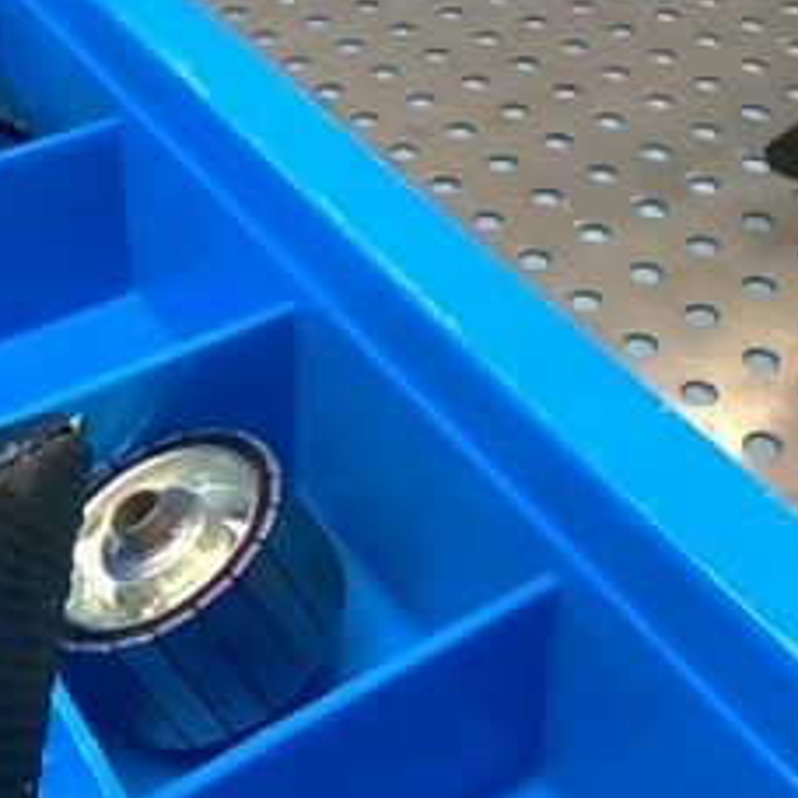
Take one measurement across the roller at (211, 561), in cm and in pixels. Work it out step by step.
Real span: about 3.8 cm
Endpoints: (186, 750), (228, 435)
Span in the image = sqrt((228 - 186)^2 + (750 - 435)^2) = 318 px
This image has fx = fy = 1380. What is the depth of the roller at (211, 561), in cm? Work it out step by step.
Depth = focal length * real span / span in the image = 1380 * 3.8 / 318 = 16.5 cm
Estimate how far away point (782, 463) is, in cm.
22.6
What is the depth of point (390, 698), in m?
0.143
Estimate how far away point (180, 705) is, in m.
0.161
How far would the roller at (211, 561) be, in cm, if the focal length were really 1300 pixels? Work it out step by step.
Depth = focal length * real span / span in the image = 1300 * 3.8 / 318 = 15.5 cm
